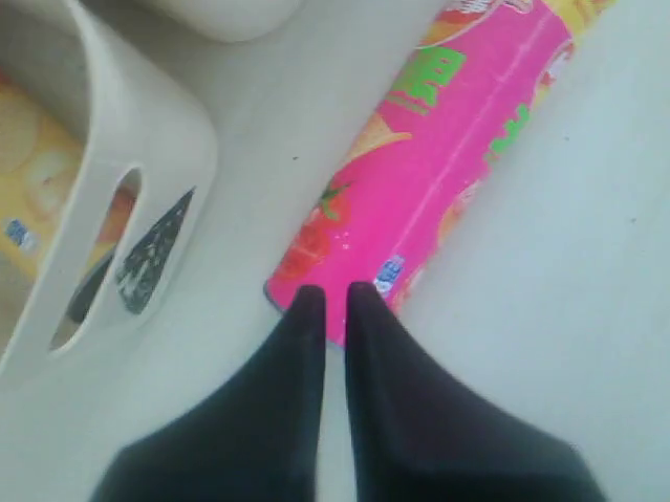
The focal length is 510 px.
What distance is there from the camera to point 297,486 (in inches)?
2.01

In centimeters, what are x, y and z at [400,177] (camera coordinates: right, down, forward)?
(2.9, -3.3, 23.1)

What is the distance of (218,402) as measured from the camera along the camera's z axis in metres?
0.08

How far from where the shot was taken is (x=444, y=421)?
7.0 centimetres

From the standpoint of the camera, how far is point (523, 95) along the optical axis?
22.7 cm

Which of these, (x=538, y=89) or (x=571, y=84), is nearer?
(x=538, y=89)

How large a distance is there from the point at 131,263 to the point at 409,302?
15.2 cm

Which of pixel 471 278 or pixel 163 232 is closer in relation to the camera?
pixel 163 232

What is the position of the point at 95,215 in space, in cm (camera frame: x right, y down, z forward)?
(-8.5, -1.3, 18.5)

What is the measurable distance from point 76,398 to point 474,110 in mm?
292

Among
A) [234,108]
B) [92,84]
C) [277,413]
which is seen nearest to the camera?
[277,413]

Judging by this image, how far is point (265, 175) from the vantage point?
1.025ft

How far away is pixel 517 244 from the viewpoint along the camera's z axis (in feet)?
0.96

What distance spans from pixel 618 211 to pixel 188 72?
10.38 inches

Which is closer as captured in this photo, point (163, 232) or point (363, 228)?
point (363, 228)

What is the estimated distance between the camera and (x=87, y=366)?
1.084 feet

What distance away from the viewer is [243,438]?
0.07 meters

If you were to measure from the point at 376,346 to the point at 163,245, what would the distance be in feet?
0.67

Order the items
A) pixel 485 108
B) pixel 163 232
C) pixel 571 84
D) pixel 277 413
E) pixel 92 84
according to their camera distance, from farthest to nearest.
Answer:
pixel 571 84
pixel 163 232
pixel 485 108
pixel 92 84
pixel 277 413

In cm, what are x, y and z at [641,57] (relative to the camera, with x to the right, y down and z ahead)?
(16.7, -10.6, 28.2)

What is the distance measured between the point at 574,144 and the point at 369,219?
0.447ft

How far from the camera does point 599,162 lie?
0.29 meters

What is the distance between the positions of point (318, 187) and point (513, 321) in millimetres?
135
